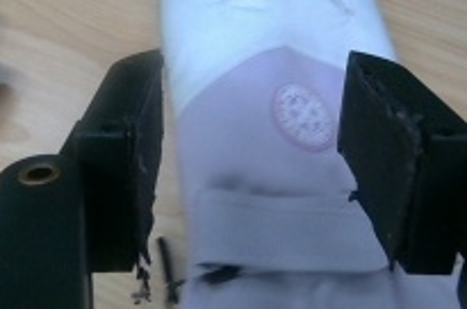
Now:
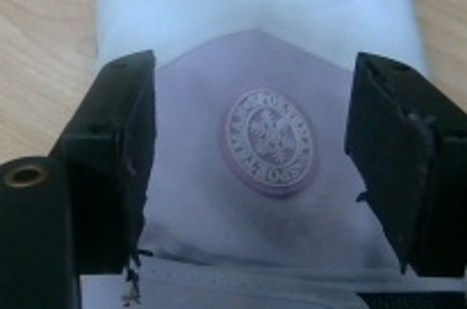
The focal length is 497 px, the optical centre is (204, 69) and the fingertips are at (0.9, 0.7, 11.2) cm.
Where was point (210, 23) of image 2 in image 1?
[251, 44]
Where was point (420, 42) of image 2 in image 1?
[394, 53]
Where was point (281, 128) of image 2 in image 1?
[309, 108]
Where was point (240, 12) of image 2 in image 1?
[271, 36]
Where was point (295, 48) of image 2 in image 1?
[310, 58]
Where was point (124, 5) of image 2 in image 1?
[188, 38]
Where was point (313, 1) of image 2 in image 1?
[319, 26]
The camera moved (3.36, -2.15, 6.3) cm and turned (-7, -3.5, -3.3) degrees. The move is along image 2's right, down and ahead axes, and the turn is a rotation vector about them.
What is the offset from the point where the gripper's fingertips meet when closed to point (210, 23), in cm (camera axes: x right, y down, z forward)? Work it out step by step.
Match in image 1: (251, 44)
Lens distortion: small
Without the rotation = (251, 44) rotated by (7, 3.5, 3.3) degrees = (286, -14)
Disparity in x = 286 - 210 = 76 px
Pixels from centre = 286 - 204 = 82 px
Depth = (focal length * move right - pixels from centre * move ahead) / disparity = (497 * 3.36 - 82 * 6.3) / 76 = (1669.92 - 516.6) / 76 = 1153.32 / 76 = 15.2 cm
Right of the camera = (x - centre x) * depth / focal length = (210 - 204) * 15.2 / 497 = 0.2 cm
Down from the camera = (y - centre y) * depth / focal length = (23 - 69) * 15.2 / 497 = -1.4 cm
From the fingertips = (right, down, depth) - fingertips = (0.2, -1.4, 15.2) - (0.9, 0.7, 11.2) = (-0.7, -2.1, 4.0) cm
Between the fingers? no
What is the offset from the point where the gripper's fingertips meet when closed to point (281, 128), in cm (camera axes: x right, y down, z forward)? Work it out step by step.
Match in image 1: (309, 108)
Lens distortion: small
Without the rotation = (309, 108) rotated by (7, 3.5, 3.3) degrees = (340, 54)
Disparity in y = 54 - 128 = -74 px
Pixels from centre = 54 - 69 = -15 px
Depth = (focal length * move down - pixels from centre * move ahead) / disparity = (497 * (-2.15) - (-15) * 6.3) / (-74) = (-1068.55 - (-94.5)) / (-74) = -974.05 / (-74) = 13.2 cm
Right of the camera = (x - centre x) * depth / focal length = (281 - 204) * 13.2 / 497 = 2.0 cm
Down from the camera = (y - centre y) * depth / focal length = (128 - 69) * 13.2 / 497 = 1.6 cm
From the fingertips = (right, down, depth) - fingertips = (2.0, 1.6, 13.2) - (0.9, 0.7, 11.2) = (1.1, 0.9, 2.0) cm
Between the fingers? no
